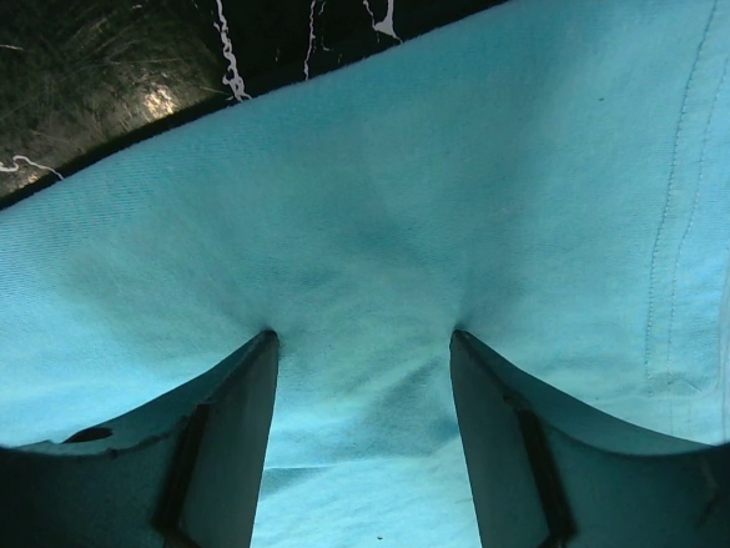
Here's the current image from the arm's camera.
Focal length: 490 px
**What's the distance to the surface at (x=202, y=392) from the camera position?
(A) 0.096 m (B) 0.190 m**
(A) 0.096 m

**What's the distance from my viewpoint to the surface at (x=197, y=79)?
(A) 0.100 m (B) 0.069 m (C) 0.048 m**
(A) 0.100 m

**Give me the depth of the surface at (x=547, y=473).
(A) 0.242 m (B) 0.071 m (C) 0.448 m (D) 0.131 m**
(B) 0.071 m

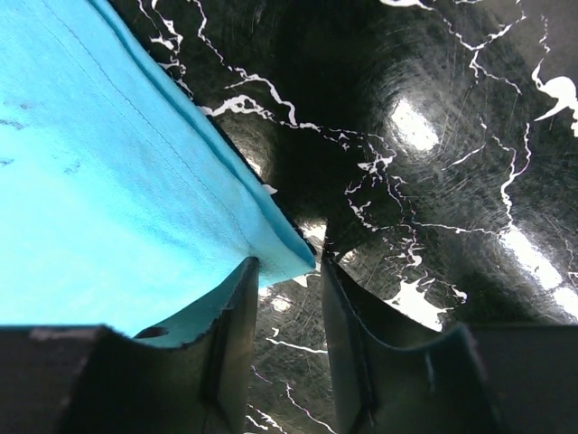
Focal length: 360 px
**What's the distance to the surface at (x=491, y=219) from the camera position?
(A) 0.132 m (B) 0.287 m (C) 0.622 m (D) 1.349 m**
(A) 0.132 m

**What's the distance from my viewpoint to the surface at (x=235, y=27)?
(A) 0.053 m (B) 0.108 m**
(B) 0.108 m

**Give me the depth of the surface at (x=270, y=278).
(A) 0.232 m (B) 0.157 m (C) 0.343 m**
(B) 0.157 m

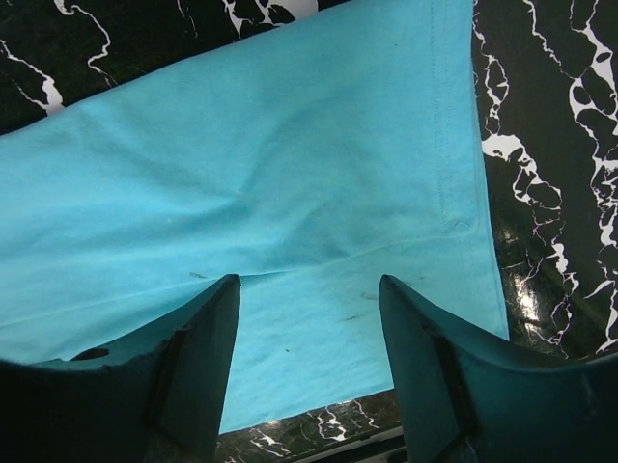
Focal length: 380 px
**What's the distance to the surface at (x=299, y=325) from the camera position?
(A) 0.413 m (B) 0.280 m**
(B) 0.280 m

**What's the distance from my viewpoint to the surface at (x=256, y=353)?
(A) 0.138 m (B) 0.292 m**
(B) 0.292 m

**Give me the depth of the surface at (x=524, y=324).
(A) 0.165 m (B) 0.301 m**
(B) 0.301 m

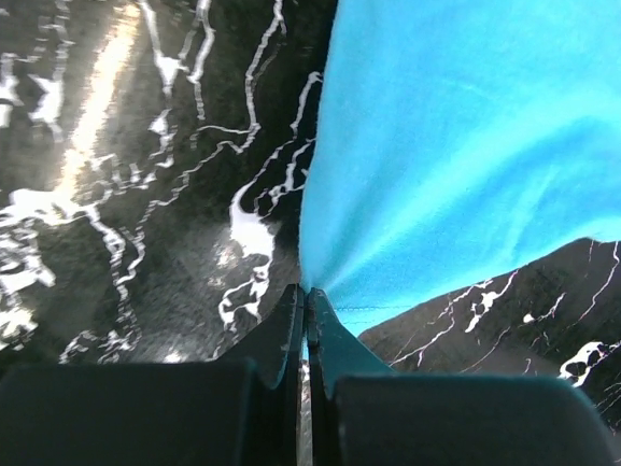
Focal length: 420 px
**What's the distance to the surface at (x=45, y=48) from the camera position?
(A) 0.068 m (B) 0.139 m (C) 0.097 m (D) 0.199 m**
(B) 0.139 m

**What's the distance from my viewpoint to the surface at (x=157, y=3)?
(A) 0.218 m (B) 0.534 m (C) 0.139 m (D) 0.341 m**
(C) 0.139 m

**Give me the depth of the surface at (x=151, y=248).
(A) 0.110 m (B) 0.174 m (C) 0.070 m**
(B) 0.174 m

